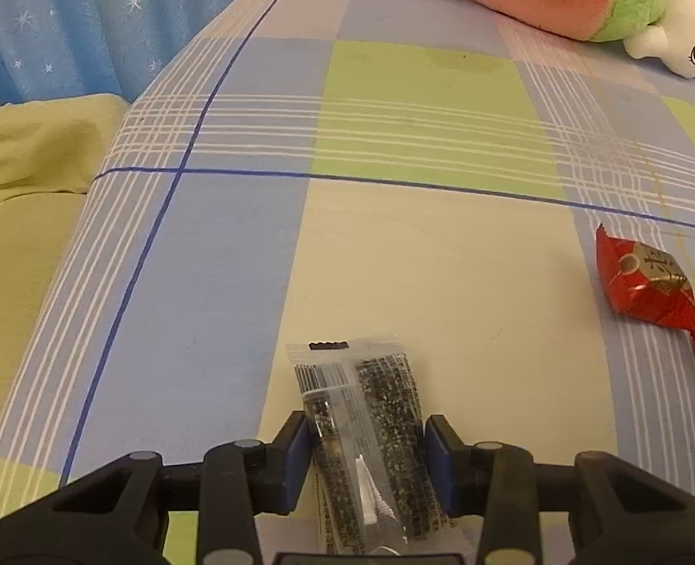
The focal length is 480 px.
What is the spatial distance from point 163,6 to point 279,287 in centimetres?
66.4

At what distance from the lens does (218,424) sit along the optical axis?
0.176 meters

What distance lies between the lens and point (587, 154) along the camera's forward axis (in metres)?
0.282

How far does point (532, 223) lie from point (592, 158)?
0.089 metres

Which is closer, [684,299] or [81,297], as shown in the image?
[684,299]

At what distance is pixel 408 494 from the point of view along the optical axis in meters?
0.136

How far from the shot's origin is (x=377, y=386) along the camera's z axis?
0.504 ft

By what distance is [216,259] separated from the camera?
224 mm

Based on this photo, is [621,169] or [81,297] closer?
[81,297]

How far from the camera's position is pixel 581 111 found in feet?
1.031

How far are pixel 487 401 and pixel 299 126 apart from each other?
0.645 ft

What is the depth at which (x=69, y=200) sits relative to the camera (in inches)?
28.03

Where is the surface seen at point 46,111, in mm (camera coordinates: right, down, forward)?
(-499, -287, 646)

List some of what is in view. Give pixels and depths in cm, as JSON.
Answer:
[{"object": "sesame snack packet", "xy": [366, 415], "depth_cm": 14.8}, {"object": "checked tablecloth", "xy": [447, 113], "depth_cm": 30.0}]

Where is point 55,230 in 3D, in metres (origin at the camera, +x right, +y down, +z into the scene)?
(-0.468, -0.089, 0.668)

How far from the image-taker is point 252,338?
199 millimetres

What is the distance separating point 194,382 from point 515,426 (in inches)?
5.12

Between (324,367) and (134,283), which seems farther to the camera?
(134,283)
